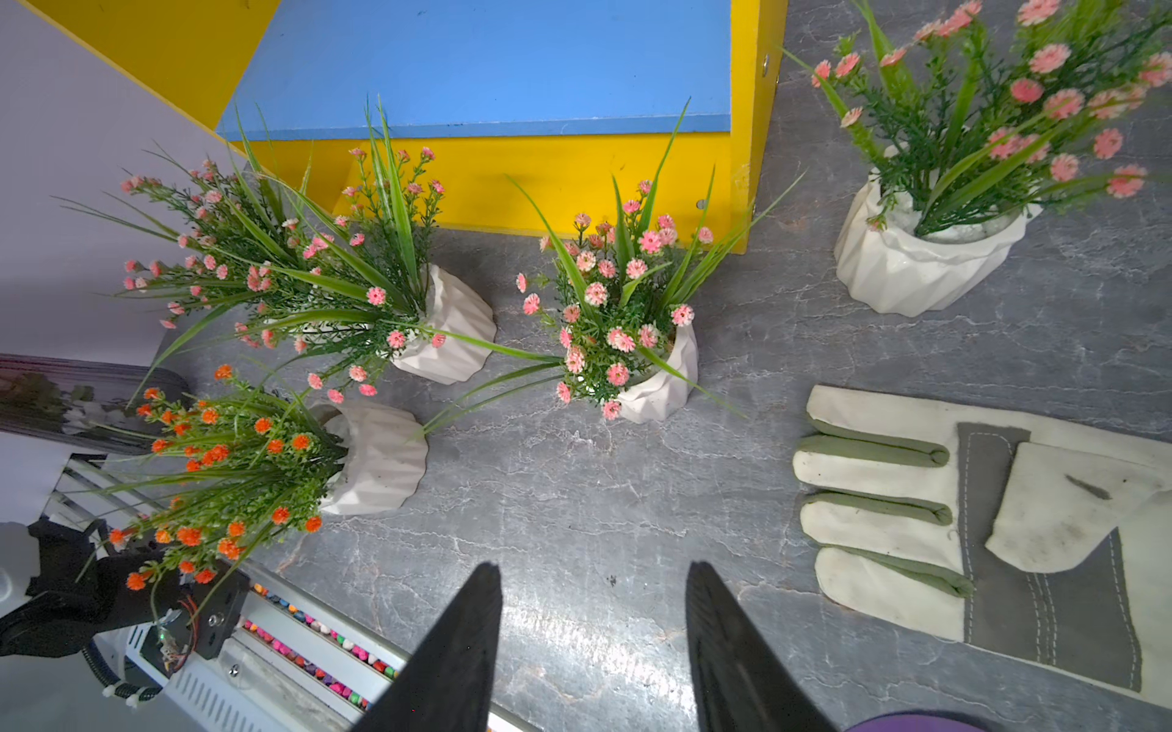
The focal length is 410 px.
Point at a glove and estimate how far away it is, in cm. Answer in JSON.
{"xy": [986, 522], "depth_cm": 24.7}
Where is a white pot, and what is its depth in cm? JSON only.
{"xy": [649, 402], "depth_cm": 27.7}
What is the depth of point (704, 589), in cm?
8.9
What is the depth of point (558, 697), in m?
0.300
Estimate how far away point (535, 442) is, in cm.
36.1
